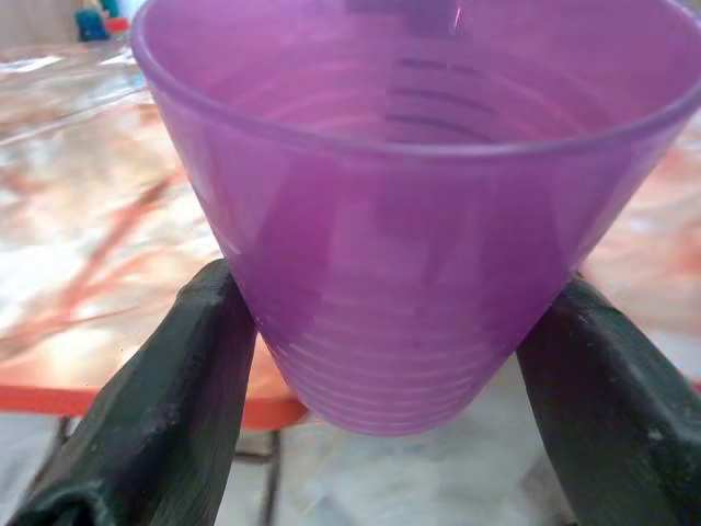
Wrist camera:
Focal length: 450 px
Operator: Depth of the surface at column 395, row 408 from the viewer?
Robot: approximately 8.5cm
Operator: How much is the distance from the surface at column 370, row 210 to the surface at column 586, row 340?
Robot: approximately 4.0cm
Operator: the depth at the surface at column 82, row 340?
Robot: approximately 19.4cm
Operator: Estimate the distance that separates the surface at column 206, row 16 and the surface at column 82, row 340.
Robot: approximately 17.8cm
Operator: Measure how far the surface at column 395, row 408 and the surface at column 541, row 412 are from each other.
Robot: approximately 2.6cm
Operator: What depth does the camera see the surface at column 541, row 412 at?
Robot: approximately 7.7cm
